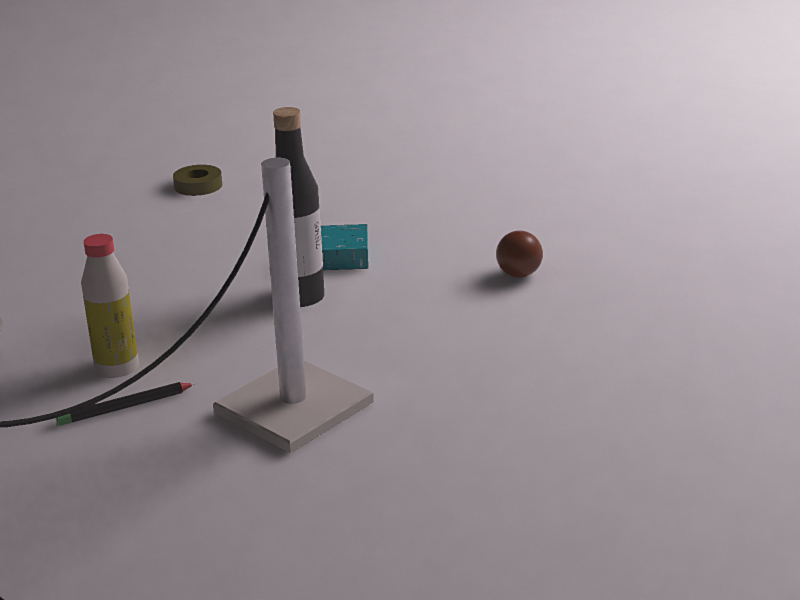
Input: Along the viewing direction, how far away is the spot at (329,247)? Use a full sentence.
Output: The estimated depth of the spot at (329,247) from the camera is 5.3 feet.
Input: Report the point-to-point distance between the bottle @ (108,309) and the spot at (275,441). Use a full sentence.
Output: Measured in 3D, the distance from the bottle @ (108,309) to the spot at (275,441) is 0.8 feet.
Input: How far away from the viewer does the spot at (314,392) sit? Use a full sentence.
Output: The spot at (314,392) appears at a camera distance of 4.4 feet.
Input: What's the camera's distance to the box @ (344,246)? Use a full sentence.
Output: The camera is separated from the box @ (344,246) by 5.3 feet.
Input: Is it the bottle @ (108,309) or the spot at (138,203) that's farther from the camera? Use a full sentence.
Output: Seen from the camera, of the bottle @ (108,309) and the spot at (138,203) the further one is the spot at (138,203).
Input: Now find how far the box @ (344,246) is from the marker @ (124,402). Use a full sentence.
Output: In the real scene, the marker @ (124,402) and the box @ (344,246) are separated by 1.3 feet, point to point.
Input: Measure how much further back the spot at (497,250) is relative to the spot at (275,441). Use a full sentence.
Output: The extra depth of the spot at (497,250) over the spot at (275,441) is 1.0 feet.
